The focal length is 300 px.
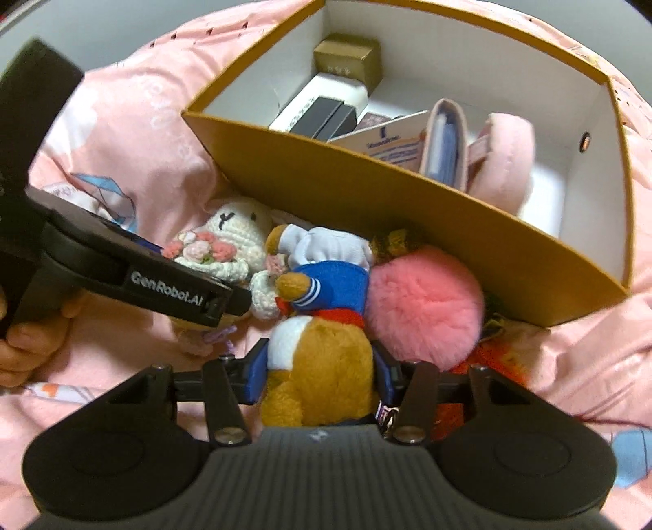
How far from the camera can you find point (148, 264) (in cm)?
10.1

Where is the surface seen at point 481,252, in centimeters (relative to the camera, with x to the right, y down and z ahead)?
(8.6, -1.2, 15.1)

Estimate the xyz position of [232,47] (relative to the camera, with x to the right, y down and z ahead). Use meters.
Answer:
(-0.098, -0.246, 0.252)

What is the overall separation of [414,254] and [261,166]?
4.62 inches

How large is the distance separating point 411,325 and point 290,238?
0.252ft

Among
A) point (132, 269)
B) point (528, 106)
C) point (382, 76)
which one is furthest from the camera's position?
point (382, 76)

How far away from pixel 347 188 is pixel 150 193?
0.541 ft

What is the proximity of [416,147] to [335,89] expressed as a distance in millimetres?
170

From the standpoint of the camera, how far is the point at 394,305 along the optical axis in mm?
157

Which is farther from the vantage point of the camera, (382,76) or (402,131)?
(382,76)

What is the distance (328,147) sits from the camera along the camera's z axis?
142mm

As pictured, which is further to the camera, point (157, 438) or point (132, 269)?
point (132, 269)

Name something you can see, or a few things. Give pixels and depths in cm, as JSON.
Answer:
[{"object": "pink pouch", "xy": [505, 159], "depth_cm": 12.1}, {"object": "pink fluffy ball", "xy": [424, 301], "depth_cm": 15.4}]

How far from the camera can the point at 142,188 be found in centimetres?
21.3

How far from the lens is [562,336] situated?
17.1 cm

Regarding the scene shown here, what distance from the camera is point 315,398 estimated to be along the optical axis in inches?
4.05

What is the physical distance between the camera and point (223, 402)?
0.226ft

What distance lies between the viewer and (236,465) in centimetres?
4.7
